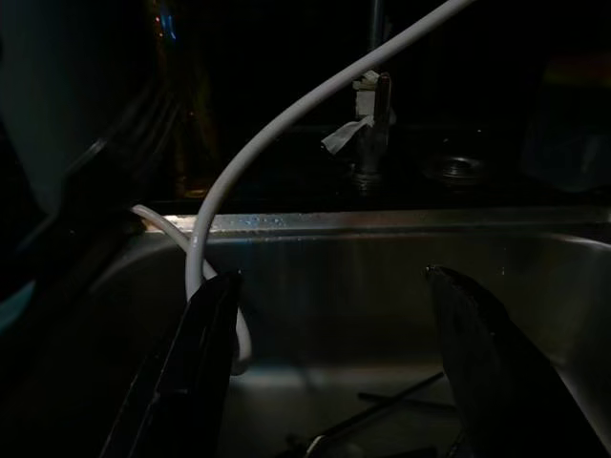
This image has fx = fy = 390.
What distance is the spot at pixel [368, 159] from the camera at?
=> 41.8 cm
Find the depth of the spot at pixel [366, 156].
=> 41.5 cm
Between the spot at pixel [279, 249] and the spot at pixel [25, 392], what's the distance?
=> 23.3 cm
Which is the more faraway one, the spot at pixel [25, 392] or the spot at pixel [279, 249]?
=> The spot at pixel [279, 249]
How far does the spot at pixel [575, 371] sit from the spot at pixel [474, 399]?
=> 44.4 cm
How far is the spot at pixel [474, 399] from where the picture was taken?
=> 8.0 cm
